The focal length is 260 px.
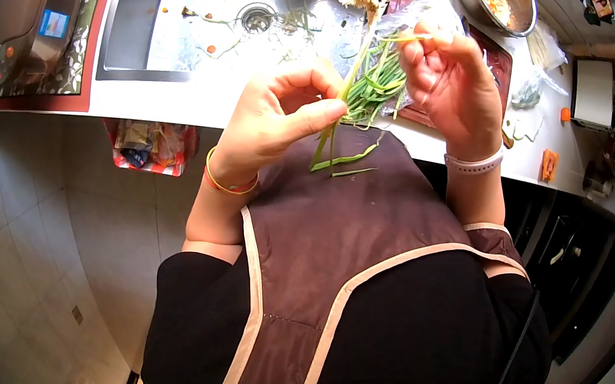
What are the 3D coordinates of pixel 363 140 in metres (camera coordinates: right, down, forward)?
(0.089, -0.080, 0.390)

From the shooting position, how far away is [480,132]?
171 millimetres

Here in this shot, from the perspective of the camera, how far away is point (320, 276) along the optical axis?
0.633 ft

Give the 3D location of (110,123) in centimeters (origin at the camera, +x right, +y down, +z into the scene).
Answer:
(-48.2, -15.6, 47.2)

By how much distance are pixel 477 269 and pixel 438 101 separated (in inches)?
6.57

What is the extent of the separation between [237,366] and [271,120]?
7.04 inches

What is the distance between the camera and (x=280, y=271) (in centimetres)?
19.2

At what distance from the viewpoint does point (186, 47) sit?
54.5 centimetres

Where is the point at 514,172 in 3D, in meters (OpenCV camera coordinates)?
(0.628, -0.040, 0.583)

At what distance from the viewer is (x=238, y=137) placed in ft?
0.621

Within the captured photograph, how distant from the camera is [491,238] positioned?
244 mm

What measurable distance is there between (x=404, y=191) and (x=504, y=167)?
0.550 m

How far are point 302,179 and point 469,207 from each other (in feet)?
0.662

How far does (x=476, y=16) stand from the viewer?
0.388 meters

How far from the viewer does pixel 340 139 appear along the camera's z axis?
0.366 metres

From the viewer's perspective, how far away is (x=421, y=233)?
222mm
